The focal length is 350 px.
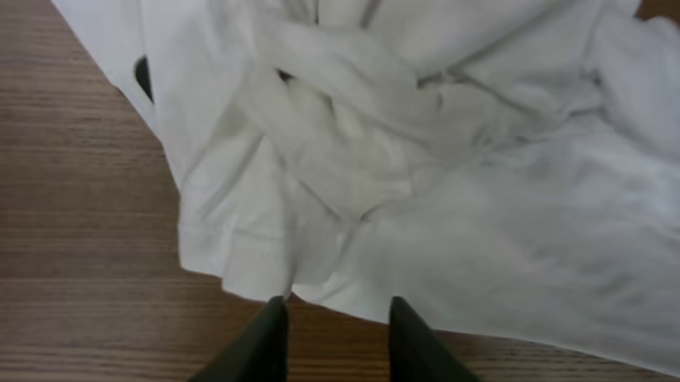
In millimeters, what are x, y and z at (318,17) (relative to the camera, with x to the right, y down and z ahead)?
(-10, -77, 151)

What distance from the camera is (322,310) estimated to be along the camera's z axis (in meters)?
0.184

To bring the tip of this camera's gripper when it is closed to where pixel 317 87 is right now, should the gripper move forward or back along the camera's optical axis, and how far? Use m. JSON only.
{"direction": "forward", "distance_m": 0.058}

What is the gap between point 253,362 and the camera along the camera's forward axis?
62 mm

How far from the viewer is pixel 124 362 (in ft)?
0.592

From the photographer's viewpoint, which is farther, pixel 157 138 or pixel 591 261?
pixel 591 261

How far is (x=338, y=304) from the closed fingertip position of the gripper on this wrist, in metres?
0.091

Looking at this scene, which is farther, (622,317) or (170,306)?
(622,317)

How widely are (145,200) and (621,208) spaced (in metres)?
0.249

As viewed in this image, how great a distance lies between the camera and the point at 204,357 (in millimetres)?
184

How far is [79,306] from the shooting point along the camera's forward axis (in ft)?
0.566

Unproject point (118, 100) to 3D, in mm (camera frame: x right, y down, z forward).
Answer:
(-102, -42, 156)

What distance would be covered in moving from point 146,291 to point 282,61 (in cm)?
13.2

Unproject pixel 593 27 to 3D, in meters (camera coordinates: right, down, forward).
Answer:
(0.122, -0.080, 0.164)

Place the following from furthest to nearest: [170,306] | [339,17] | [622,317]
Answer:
[622,317] > [170,306] > [339,17]

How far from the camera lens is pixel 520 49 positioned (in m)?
0.165

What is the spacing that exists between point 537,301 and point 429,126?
12.1 centimetres

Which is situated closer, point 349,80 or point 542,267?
point 349,80

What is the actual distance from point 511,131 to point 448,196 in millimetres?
45

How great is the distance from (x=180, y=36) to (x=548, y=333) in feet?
0.812

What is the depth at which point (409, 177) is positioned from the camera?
16.5 cm

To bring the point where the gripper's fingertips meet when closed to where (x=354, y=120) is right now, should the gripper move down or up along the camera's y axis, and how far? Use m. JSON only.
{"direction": "up", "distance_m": 0.066}

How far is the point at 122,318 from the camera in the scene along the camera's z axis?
176 millimetres

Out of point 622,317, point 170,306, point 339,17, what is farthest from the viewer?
point 622,317

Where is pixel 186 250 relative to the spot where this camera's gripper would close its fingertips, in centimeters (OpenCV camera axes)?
(-7.3, -0.5, 6.9)

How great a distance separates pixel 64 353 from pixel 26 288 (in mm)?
39

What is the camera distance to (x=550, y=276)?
0.629 feet
